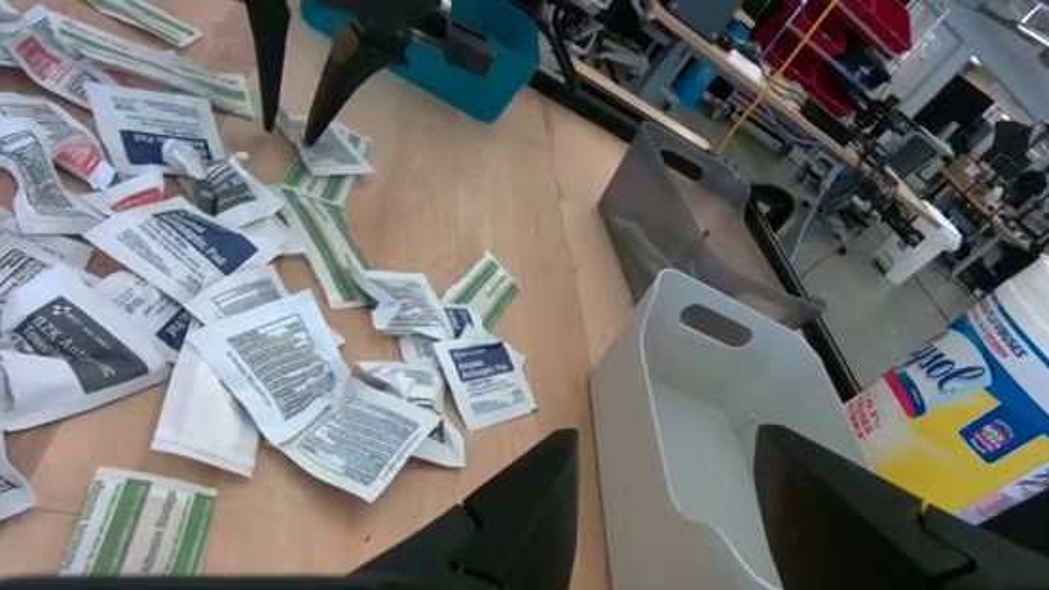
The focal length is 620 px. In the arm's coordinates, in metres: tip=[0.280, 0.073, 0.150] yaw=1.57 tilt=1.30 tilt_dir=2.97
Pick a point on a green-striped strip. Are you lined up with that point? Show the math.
Green-striped strip: at (133, 492)
Going straight down, the gripper lands: below the picture
Error right in the picture ≈ -0.098 m
Error up in the picture ≈ 0.050 m
Picture right, in the arm's axes = (cos(yaw), sin(yaw)) = (cos(1.57), sin(1.57)) = (0.001, 1.000)
Picture up, in the arm's axes = (-sin(yaw), cos(yaw)) = (-1.000, 0.001)
Move = error right × picture right + error up × picture up = -0.098 × (0.001, 1.000) + 0.050 × (-1.000, 0.001) = (-0.050, -0.098) m
Goal = tip + move = (0.280, 0.073) + (-0.050, -0.098) = (0.230, -0.025) m
Length of the move = √((-0.050)² + (-0.098)²) = 0.110 m
Lined up (within 0.02 m)? 0.110 ≥ 0.02, so no
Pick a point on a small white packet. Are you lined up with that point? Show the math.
Small white packet: at (167, 239)
Going straight down, the gripper lands: below the picture
Error right in the picture ≈ -0.143 m
Error up in the picture ≈ 0.153 m
Picture right, in the arm's axes = (cos(yaw), sin(yaw)) = (cos(1.57), sin(1.57)) = (0.001, 1.000)
Picture up, in the arm's axes = (-sin(yaw), cos(yaw)) = (-1.000, 0.001)
Move = error right × picture right + error up × picture up = -0.143 × (0.001, 1.000) + 0.153 × (-1.000, 0.001) = (-0.153, -0.143) m
Goal = tip + move = (0.280, 0.073) + (-0.153, -0.143) = (0.127, -0.070) m
Length of the move = √((-0.153)² + (-0.143)²) = 0.209 m
Lined up (within 0.02 m)? 0.209 ≥ 0.02, so no
